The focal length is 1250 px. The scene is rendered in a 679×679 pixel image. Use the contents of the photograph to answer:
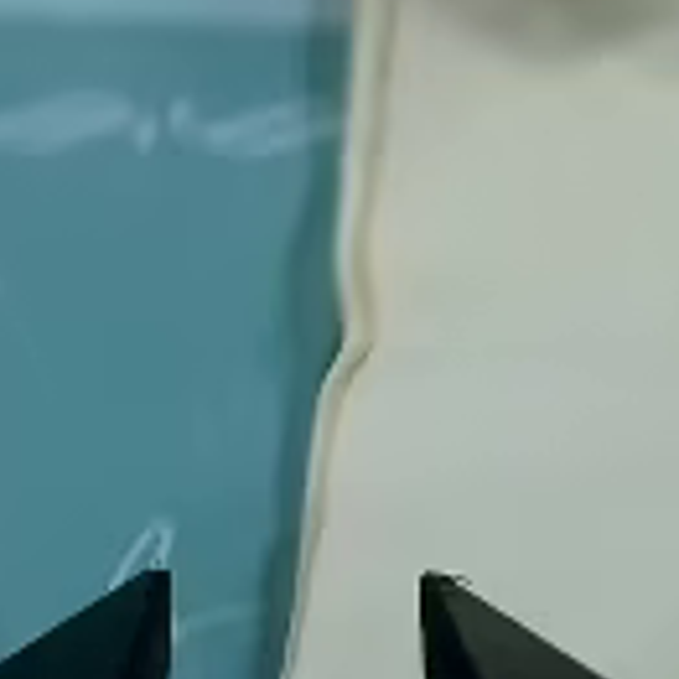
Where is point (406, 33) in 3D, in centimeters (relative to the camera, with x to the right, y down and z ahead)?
(1.1, -5.1, 21.1)

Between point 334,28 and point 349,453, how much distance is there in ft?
0.287

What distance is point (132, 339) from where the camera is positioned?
0.223 metres

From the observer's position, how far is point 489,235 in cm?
23.8

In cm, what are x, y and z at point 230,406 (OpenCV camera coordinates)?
(-2.1, 1.3, 23.7)

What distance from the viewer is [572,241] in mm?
245

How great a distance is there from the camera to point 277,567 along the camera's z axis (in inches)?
10.33

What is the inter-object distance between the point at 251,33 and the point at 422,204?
0.154 feet

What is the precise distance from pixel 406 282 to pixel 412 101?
0.117 feet

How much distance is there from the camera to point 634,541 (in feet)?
0.975

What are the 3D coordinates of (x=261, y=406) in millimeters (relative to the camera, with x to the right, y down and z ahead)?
(-15, 13, 240)

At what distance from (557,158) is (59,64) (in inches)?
3.66

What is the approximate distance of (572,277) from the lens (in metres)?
0.250

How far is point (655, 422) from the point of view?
27.9 centimetres

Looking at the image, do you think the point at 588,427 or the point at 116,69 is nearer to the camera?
the point at 116,69

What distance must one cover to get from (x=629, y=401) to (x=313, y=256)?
87 millimetres

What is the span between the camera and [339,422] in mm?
248

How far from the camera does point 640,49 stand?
22.8 cm
